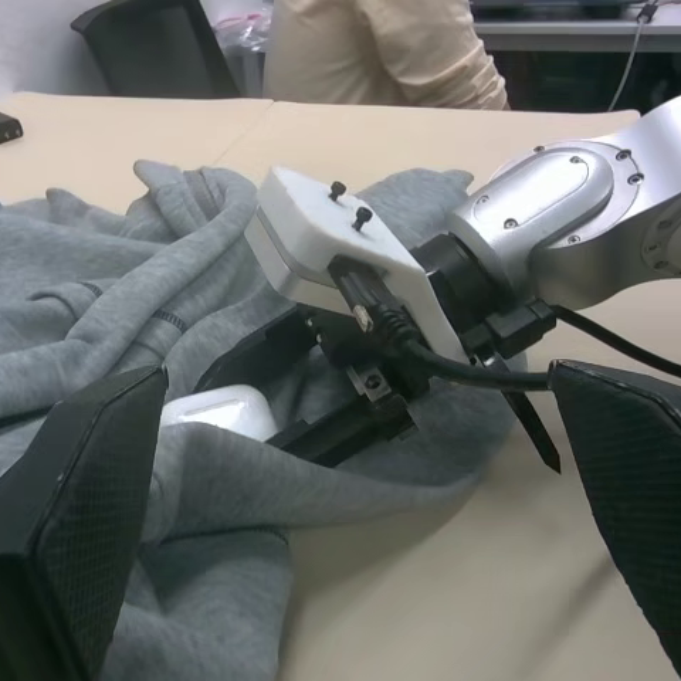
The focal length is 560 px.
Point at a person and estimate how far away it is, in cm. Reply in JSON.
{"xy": [383, 51], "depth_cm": 79.3}
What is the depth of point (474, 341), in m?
0.21
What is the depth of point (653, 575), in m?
0.07
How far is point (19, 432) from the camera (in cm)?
21.4
